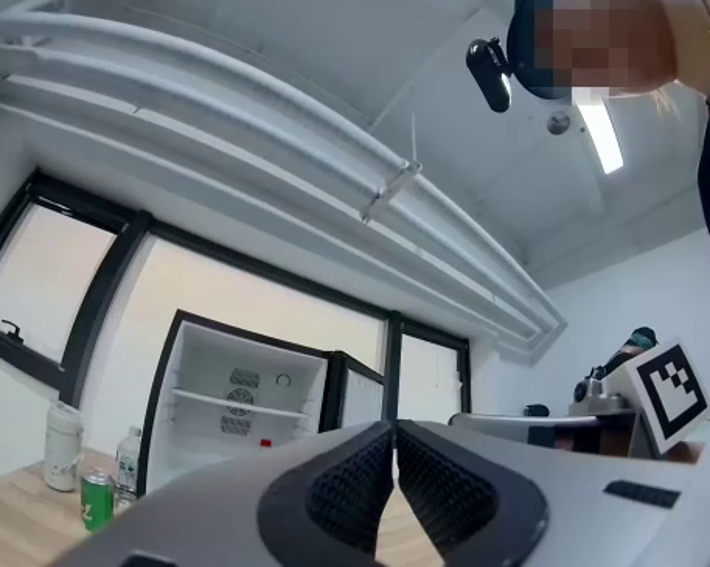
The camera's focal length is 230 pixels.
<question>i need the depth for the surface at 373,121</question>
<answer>~1.73 meters</answer>
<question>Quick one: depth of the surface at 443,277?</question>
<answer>~1.61 meters</answer>
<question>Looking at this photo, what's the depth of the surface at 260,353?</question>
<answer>~0.61 meters</answer>
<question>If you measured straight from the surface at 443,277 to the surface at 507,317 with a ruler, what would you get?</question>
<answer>~0.99 meters</answer>
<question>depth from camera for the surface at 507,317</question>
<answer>~1.98 meters</answer>
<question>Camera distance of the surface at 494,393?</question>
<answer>~1.61 meters</answer>
